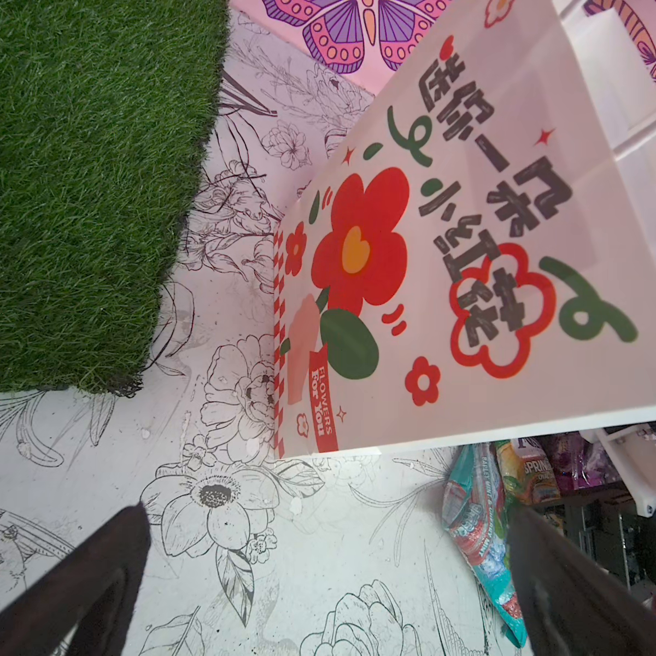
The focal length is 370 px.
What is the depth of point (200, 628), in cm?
24.1
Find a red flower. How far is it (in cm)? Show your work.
Location: (359, 256)
Edge pixels: (357, 314), (362, 181)
Apparent size = sqrt((362 - 357)^2 + (314 - 181)^2) = 133 px
Real size: about 8.4 cm
Distance from the camera = focal length * real size / apparent size = 370 * 8.4 / 133 = 23.4 cm
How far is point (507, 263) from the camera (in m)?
0.147
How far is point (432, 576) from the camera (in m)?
0.337
